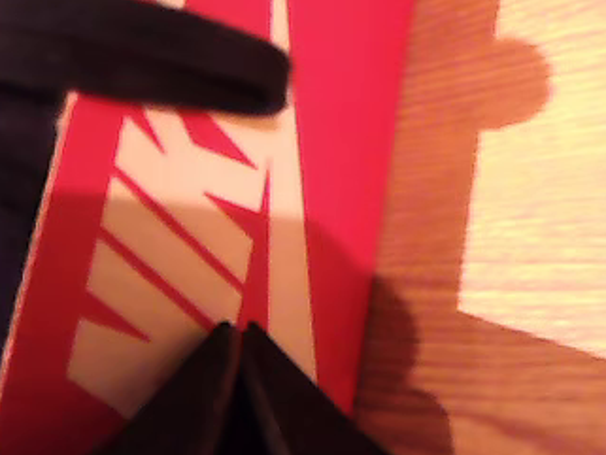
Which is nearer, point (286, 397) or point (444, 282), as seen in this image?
point (286, 397)

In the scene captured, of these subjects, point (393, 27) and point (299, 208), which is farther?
point (393, 27)

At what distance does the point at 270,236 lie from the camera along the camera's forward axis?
14.2cm

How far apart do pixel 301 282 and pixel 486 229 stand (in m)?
0.041

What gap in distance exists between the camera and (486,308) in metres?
0.166

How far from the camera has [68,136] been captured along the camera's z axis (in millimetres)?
104

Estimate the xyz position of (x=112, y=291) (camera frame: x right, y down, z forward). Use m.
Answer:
(-0.025, 0.008, 0.110)

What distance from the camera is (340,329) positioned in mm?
167

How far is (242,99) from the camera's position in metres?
0.119

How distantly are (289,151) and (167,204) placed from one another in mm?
34

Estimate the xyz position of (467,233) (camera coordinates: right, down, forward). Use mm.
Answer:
(32, 1, 172)

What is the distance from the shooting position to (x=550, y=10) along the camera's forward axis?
0.572ft

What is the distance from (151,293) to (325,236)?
0.050 meters

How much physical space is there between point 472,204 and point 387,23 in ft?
0.137

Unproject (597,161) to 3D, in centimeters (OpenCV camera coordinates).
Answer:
(5.3, -1.2, 16.1)

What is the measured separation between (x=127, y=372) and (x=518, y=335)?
0.078m

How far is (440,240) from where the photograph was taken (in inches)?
6.89

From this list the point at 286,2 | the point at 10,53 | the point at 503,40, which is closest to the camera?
the point at 10,53

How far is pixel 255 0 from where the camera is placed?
13.6 centimetres

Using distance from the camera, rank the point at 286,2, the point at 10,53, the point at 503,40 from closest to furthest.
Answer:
the point at 10,53, the point at 286,2, the point at 503,40

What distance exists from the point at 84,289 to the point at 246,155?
0.039 meters

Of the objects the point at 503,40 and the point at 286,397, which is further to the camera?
the point at 503,40

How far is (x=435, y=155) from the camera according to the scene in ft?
0.592
